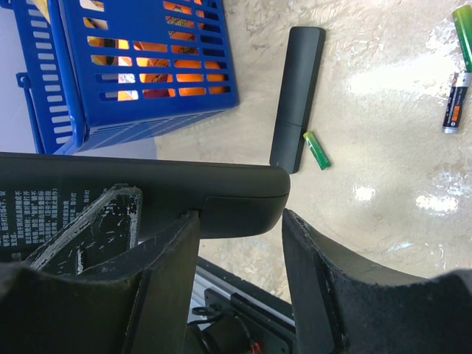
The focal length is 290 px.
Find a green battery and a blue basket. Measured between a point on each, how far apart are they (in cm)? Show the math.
Green battery: pixel (321, 158), depth ≈ 29.6 cm
Blue basket: pixel (77, 114), depth ≈ 22.9 cm
Offset in the image plane ≈ 21.4 cm
Depth offset = 29.6 − 22.9 = 6.7 cm
Total distance = √(offset in the image plane² + depth offset²) = √(21.4² + 6.7²) = 22.4 cm
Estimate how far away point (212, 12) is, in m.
0.354
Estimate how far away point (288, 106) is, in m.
0.310
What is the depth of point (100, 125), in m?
0.253
